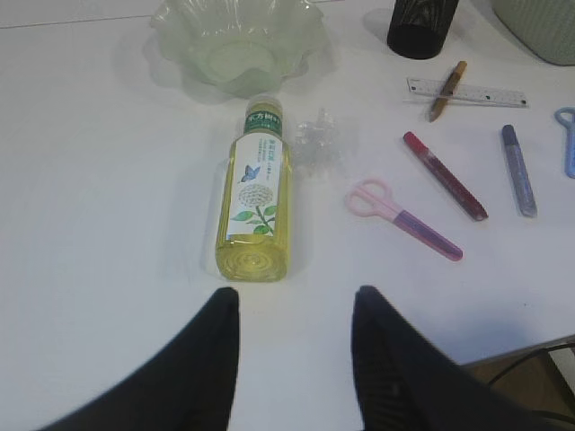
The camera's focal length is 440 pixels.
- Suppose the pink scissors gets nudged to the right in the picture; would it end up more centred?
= no
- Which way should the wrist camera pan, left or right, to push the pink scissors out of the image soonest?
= left
